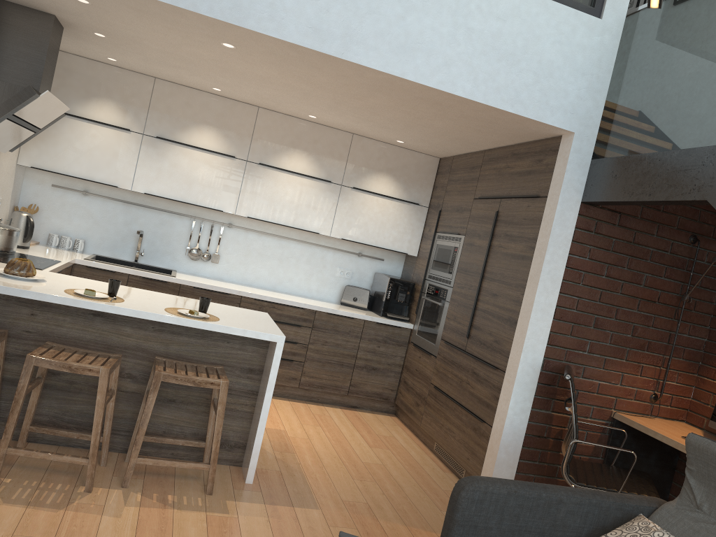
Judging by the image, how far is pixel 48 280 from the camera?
3505 millimetres

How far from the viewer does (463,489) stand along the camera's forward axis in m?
2.37

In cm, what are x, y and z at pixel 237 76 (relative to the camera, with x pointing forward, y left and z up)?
(437, 85, 135)

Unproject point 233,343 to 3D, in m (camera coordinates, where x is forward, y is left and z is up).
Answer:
(3.58, 0.72, -0.43)

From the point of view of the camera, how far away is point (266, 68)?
397 cm

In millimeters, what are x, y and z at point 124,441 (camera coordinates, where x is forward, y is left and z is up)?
(3474, 1306, -970)

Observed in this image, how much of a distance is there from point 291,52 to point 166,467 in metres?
2.41

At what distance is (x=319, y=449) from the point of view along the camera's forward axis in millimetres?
4266

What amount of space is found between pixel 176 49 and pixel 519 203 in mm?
2484

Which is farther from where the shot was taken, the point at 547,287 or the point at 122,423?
the point at 547,287

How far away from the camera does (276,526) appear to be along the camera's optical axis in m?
3.03

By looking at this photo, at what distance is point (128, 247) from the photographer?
543cm

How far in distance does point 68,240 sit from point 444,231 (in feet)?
10.5

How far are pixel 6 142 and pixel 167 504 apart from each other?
8.60ft

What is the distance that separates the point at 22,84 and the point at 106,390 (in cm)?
211

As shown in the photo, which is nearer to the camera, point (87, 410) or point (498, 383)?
point (87, 410)

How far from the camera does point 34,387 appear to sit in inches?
120

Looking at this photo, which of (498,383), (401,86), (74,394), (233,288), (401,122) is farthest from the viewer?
(233,288)

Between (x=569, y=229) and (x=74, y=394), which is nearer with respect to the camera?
(x=74, y=394)

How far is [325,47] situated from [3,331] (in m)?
2.23

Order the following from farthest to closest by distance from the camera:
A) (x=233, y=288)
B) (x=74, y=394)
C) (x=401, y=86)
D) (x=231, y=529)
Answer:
(x=233, y=288) → (x=401, y=86) → (x=74, y=394) → (x=231, y=529)

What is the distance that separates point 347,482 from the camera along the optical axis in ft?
12.5

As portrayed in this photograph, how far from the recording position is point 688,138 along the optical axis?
3.17 m
